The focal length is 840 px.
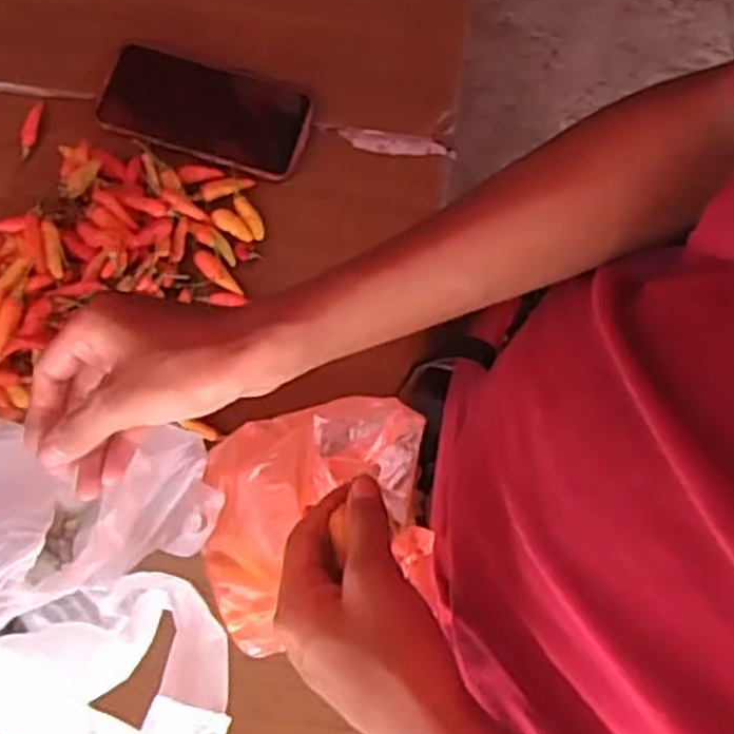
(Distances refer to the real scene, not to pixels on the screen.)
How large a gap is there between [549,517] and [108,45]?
56.4cm

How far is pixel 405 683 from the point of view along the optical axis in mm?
335

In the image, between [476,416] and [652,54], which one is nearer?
[476,416]

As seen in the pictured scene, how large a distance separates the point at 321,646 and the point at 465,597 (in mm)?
69

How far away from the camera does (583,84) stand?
152.8 centimetres

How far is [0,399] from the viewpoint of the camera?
0.607m

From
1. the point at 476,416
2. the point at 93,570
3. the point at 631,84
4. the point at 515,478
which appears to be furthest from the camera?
the point at 631,84

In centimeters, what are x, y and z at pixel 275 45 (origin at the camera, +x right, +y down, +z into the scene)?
(-7.4, -26.1, 67.2)

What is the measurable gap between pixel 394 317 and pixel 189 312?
0.096m

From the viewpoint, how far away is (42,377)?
423mm

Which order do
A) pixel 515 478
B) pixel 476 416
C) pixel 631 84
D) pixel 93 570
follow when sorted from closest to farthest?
pixel 515 478 → pixel 476 416 → pixel 93 570 → pixel 631 84

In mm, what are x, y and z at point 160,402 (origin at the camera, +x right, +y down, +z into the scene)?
(-92, 15, 384)

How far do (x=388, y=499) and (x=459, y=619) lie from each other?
22.0 centimetres

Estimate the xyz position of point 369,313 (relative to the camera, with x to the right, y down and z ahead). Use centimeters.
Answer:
(0.1, -2.5, 38.3)

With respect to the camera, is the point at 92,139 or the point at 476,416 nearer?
the point at 476,416

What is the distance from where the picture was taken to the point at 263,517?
539 millimetres

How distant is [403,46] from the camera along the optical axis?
688 mm

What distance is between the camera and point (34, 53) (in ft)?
2.248

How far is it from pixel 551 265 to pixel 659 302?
6.4 centimetres

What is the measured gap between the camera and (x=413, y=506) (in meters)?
0.553

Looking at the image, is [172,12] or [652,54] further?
[652,54]

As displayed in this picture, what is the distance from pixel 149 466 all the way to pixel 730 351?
338mm

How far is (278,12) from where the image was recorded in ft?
2.233
